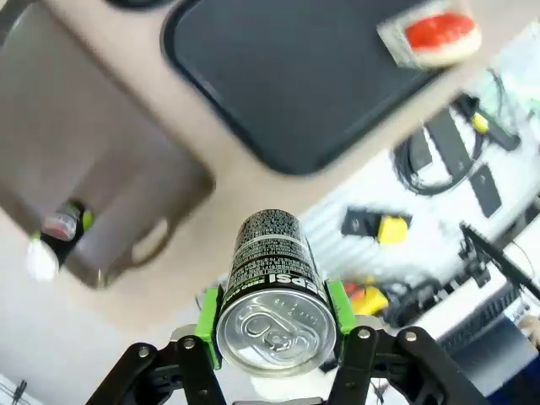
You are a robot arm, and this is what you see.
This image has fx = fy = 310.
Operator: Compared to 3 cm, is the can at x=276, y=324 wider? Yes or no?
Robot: yes
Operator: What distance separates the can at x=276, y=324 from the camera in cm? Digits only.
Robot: 11.3
